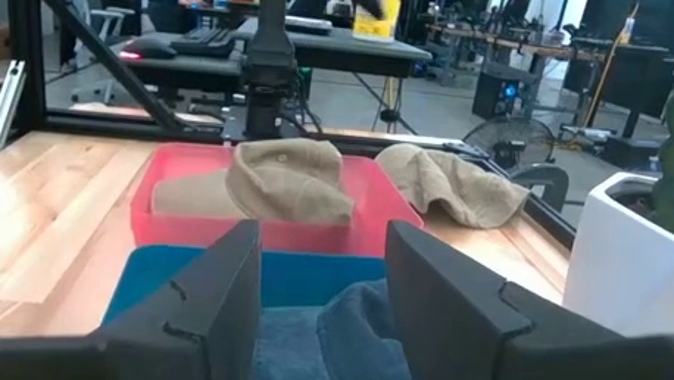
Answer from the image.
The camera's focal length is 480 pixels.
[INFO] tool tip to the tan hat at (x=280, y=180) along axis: 28.7 centimetres
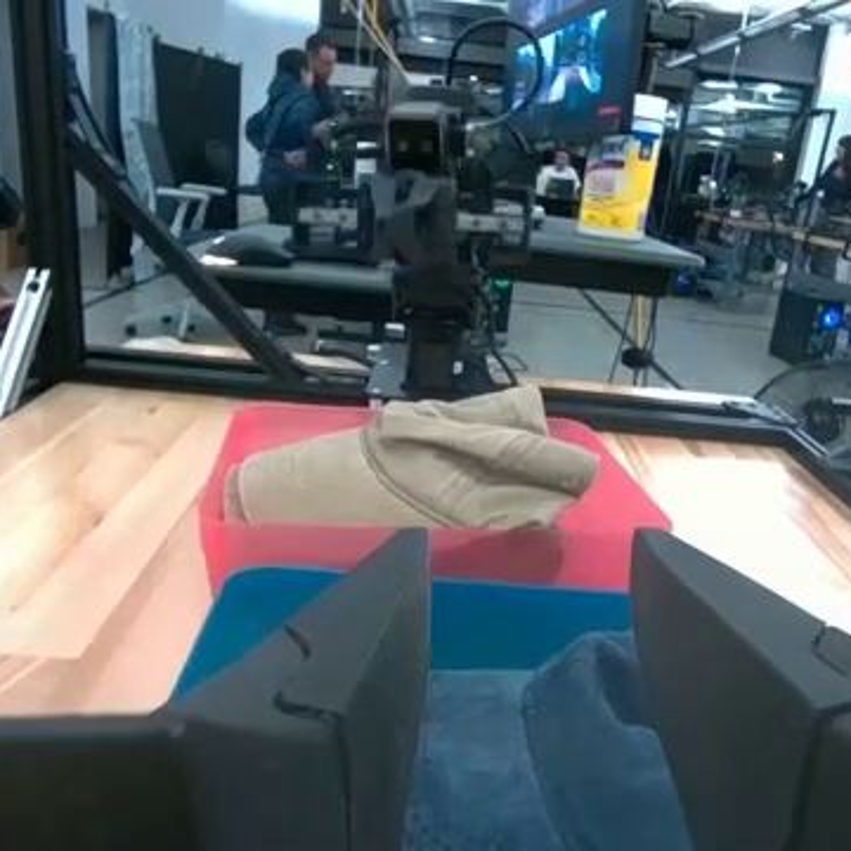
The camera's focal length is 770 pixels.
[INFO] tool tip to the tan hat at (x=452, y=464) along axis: 30.7 centimetres
